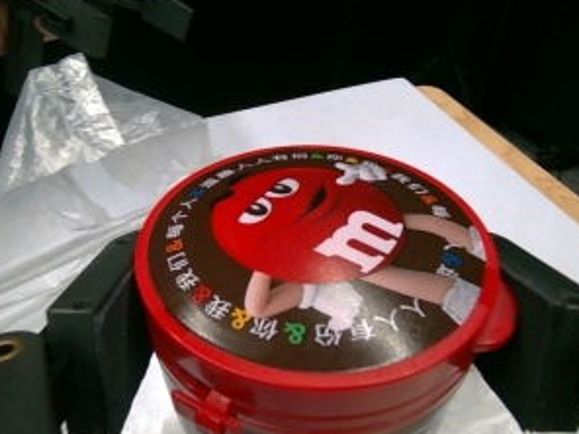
Of the point at 331,155 and the red-lidded candy tub at 321,253, the camera is closer to the red-lidded candy tub at 321,253.
The depth at the point at 208,182 is 0.08 m.
The point at 239,149 has a depth from the camera of 0.42 m.
Between the point at 578,276 and the point at 474,276, the lens is nearest to the point at 474,276.
The point at 441,79 sits 1.44 m from the camera.
The point at 110,413 has a depth from the camera of 0.06 m.
